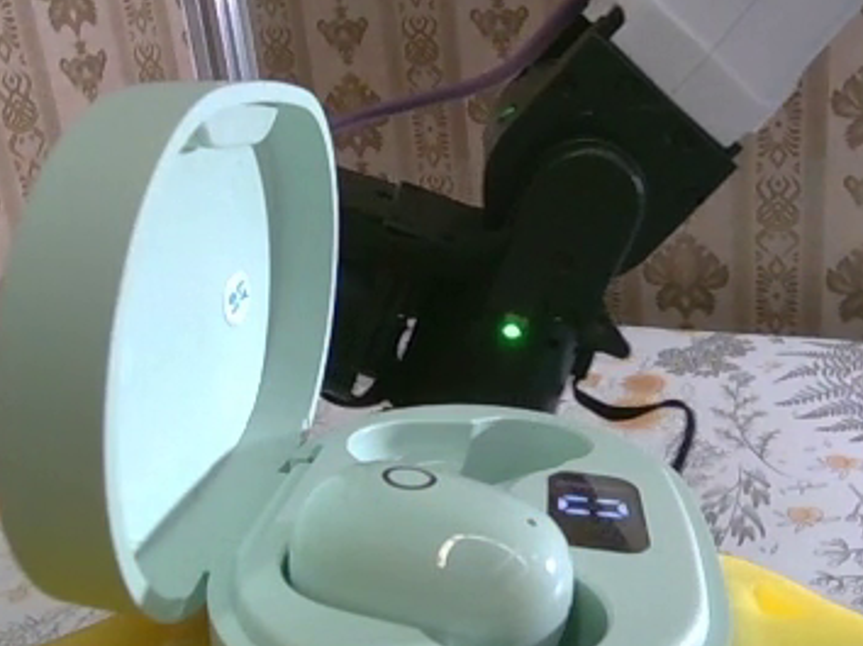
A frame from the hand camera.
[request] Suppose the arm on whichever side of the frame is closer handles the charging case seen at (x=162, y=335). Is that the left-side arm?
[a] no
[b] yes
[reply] [b]
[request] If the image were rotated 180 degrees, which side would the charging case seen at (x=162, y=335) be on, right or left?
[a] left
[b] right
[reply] [b]
